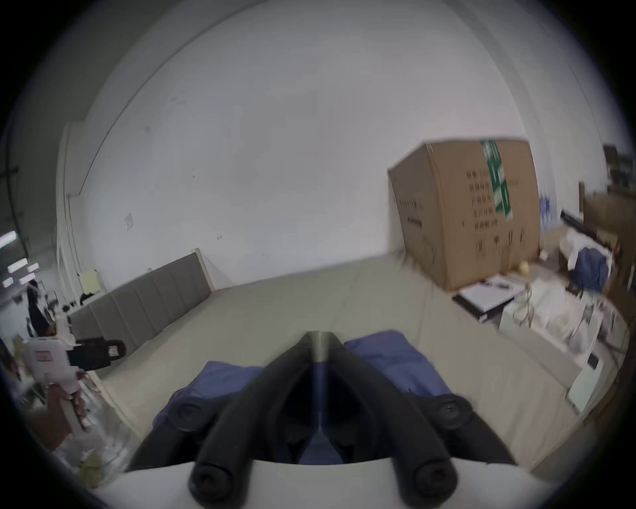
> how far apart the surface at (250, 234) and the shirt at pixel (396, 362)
Approximately 1195mm
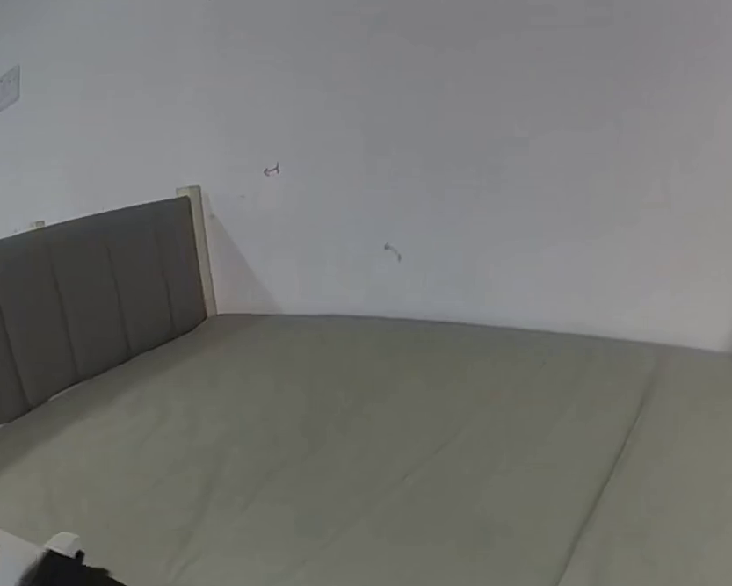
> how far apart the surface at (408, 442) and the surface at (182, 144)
Approximately 1183mm
